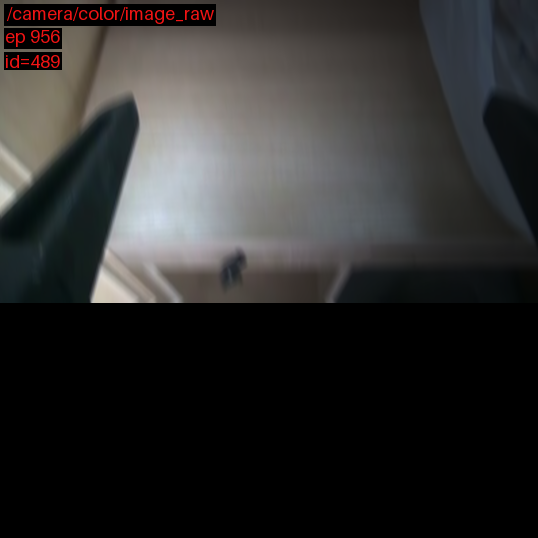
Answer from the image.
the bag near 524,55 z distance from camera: 52.5 cm
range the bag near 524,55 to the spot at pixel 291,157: 31.6 cm
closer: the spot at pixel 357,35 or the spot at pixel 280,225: The spot at pixel 280,225
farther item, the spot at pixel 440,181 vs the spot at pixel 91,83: The spot at pixel 91,83
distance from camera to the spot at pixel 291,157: 46.0 cm
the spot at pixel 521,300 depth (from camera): 108.5 cm
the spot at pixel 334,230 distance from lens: 42.2 cm
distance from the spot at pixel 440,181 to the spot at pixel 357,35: 21.0 cm
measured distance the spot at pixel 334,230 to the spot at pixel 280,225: 5.1 cm
